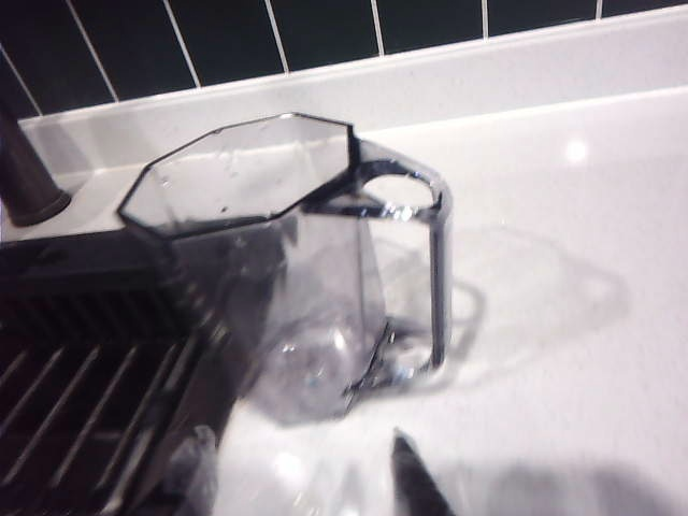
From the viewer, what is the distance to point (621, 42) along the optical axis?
342 mm

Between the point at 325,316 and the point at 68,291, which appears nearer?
the point at 325,316

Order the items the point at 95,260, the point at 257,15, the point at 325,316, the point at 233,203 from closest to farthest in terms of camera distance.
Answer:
the point at 325,316 → the point at 233,203 → the point at 95,260 → the point at 257,15

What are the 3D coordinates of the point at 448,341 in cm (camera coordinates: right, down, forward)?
(4.3, 3.7, 21.5)

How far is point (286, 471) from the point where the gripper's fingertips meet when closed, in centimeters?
9.9

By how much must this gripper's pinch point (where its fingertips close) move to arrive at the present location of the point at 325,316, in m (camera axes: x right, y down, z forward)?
(0.000, -0.017, 0.070)

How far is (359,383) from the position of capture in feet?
0.627

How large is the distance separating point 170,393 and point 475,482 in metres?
0.142

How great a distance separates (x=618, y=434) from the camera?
17.0 cm

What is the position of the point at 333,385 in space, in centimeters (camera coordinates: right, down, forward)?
(-0.6, 5.0, 18.9)

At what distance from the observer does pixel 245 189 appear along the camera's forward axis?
0.627 ft

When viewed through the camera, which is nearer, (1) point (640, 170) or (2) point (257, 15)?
(1) point (640, 170)

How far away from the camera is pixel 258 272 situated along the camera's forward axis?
14.5 centimetres

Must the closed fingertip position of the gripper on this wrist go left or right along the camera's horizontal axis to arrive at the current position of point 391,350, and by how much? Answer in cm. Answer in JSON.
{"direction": "right", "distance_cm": 2.6}

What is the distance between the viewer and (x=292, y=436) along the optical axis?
0.640 feet

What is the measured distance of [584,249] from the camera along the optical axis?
0.248 m

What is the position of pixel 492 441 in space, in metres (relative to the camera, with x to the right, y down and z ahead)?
(0.052, 0.067, 0.177)

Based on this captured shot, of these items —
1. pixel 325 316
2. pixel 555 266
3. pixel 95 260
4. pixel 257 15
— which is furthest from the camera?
pixel 257 15

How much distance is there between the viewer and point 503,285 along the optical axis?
239 millimetres

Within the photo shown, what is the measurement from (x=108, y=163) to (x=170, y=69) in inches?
4.42

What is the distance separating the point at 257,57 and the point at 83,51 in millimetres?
146

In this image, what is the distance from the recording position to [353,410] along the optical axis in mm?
199

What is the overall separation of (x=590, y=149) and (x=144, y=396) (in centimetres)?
33.1

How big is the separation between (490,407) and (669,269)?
11.3cm

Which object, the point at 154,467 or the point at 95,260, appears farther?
the point at 95,260

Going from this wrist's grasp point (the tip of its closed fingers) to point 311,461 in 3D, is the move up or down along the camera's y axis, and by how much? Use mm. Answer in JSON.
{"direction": "down", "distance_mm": 40}

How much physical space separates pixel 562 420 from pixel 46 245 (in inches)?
13.69
